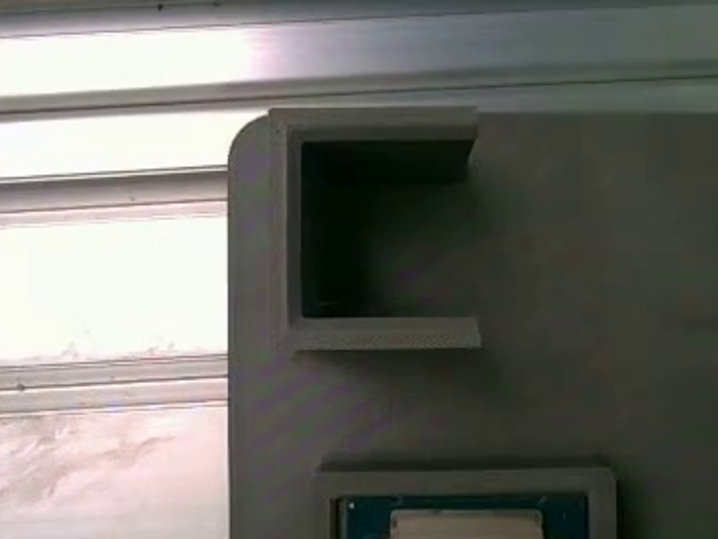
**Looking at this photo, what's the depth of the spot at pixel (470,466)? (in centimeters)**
I'd say 16.2 centimeters.

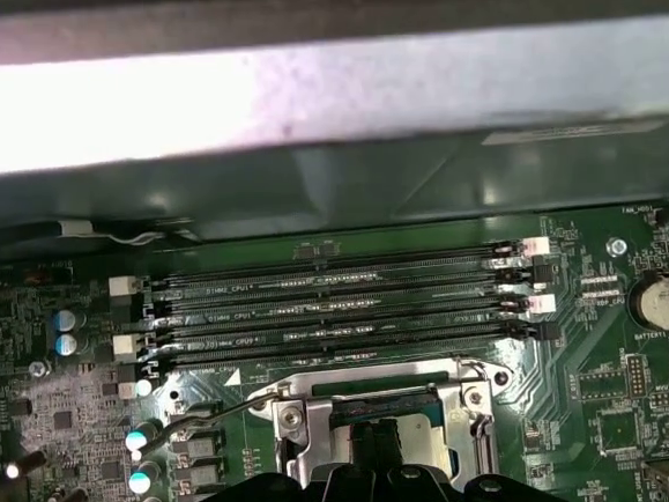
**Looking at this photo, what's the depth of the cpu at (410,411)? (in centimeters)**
I'd say 17.0 centimeters.

